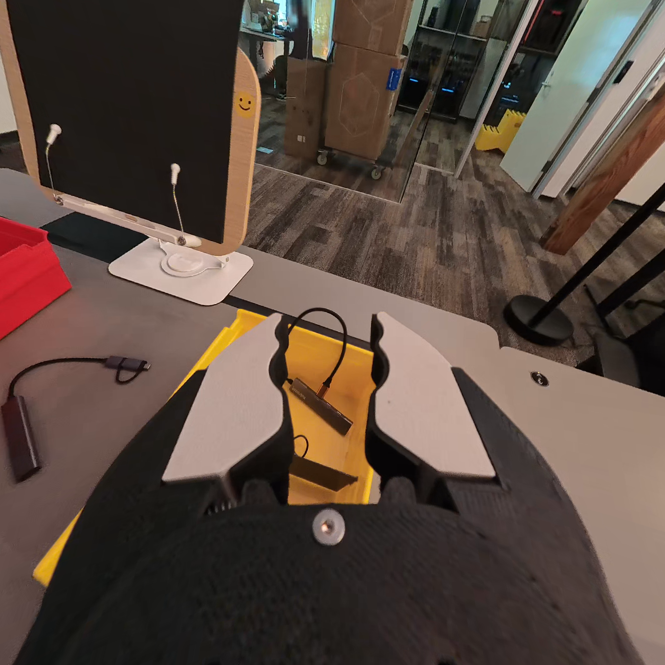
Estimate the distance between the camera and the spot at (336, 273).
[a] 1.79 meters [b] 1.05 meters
[a]
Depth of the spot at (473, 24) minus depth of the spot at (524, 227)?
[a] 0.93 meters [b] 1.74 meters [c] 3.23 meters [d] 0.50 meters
[b]
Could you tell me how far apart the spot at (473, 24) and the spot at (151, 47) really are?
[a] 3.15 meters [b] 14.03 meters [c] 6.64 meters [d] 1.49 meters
[c]
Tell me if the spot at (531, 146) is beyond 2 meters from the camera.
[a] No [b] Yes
[b]
